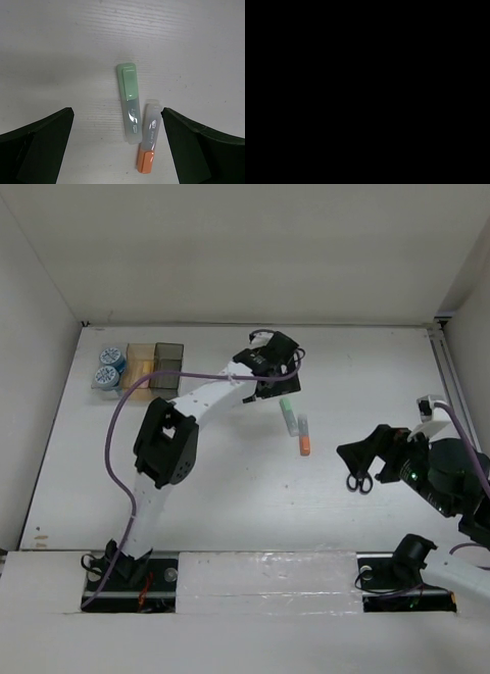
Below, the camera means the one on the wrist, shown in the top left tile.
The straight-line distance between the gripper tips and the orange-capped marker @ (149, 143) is 105 mm.
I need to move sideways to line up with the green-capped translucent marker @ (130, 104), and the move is 14 mm right.
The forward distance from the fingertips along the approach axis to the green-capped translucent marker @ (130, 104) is 32 mm.
